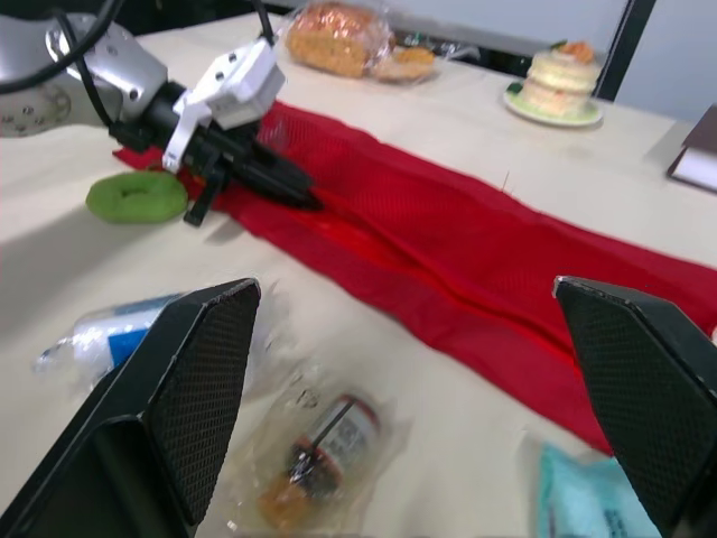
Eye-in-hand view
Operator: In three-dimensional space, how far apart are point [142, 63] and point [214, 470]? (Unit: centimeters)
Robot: 30.9 cm.
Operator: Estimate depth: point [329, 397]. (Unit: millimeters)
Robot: 235 mm.
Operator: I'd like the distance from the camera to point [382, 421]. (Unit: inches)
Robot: 9.0 in.
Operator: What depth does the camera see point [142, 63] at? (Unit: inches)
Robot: 11.7 in.
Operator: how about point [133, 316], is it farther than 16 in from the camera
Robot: No.
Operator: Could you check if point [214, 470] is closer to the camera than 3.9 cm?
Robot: No.
